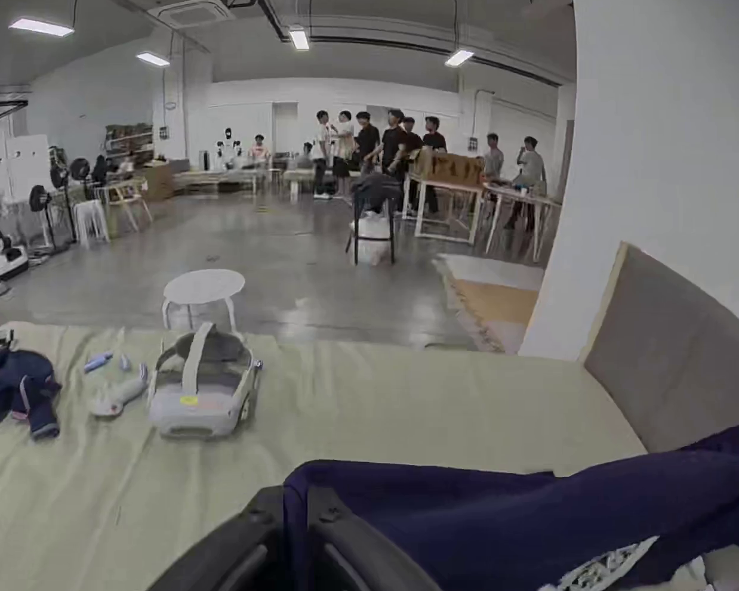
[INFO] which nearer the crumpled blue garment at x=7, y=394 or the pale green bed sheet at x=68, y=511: the pale green bed sheet
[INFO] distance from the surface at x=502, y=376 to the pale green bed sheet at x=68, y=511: 949 millimeters
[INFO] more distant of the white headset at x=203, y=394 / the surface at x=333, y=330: the surface at x=333, y=330
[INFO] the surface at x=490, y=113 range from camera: 6070 millimeters
